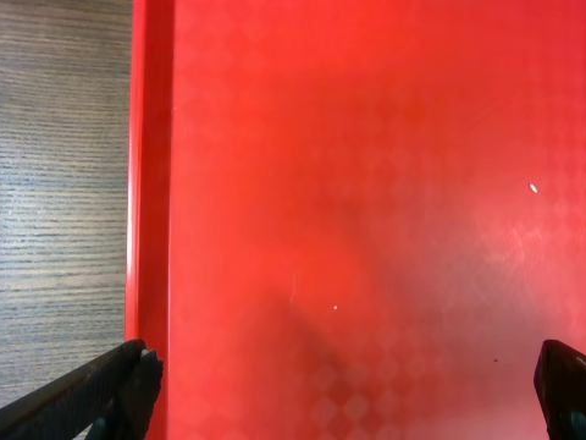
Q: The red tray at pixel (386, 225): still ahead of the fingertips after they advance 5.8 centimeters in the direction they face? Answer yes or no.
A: Yes
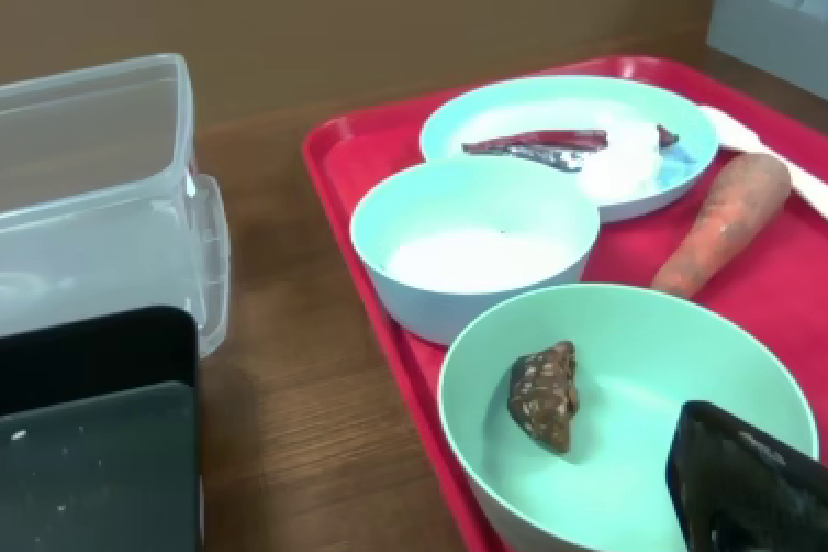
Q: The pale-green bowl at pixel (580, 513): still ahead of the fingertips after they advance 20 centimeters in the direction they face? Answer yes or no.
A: No
